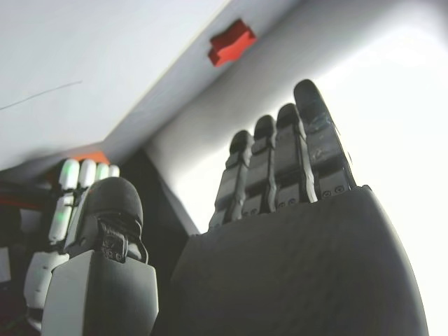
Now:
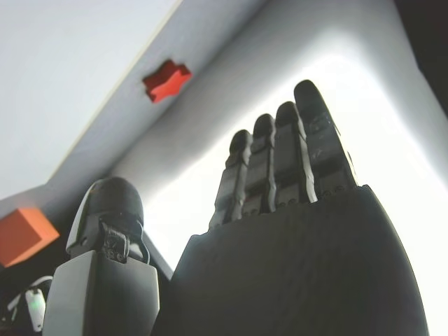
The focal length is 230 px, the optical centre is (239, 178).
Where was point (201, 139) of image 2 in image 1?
[250, 110]
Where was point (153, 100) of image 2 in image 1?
[215, 63]
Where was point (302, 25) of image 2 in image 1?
out of view
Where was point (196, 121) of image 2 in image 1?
[247, 91]
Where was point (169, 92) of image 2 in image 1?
[232, 55]
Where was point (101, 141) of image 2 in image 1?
[157, 103]
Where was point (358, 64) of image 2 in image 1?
[435, 38]
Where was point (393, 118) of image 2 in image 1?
out of view
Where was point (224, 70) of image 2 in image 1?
[285, 37]
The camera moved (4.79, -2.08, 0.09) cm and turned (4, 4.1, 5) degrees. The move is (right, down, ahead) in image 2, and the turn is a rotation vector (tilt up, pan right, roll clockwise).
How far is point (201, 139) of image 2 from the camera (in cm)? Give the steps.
Same point in image 1: (250, 110)
Lens distortion: small
With the camera's turn undone = (250, 110) rotated by (-4, -4.1, -5) degrees = (228, 127)
Parallax in x = 228 - 201 = 27 px
Pixels from centre = 228 - 239 = -11 px
Depth = (focal length * move right - pixels from centre * move ahead) / parallax = (230 * 4.79 - (-11) * 0.09) / 27 = (1101.7 - (-0.99)) / 27 = 1102.69 / 27 = 40.8 cm
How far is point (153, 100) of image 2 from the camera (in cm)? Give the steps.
Same point in image 1: (215, 63)
Lens distortion: small
With the camera's turn undone = (215, 63) rotated by (-4, -4.1, -5) degrees = (190, 84)
Parallax in x = 190 - 153 = 37 px
Pixels from centre = 190 - 239 = -49 px
Depth = (focal length * move right - pixels from centre * move ahead) / parallax = (230 * 4.79 - (-49) * 0.09) / 37 = (1101.7 - (-4.41)) / 37 = 1106.11 / 37 = 29.9 cm
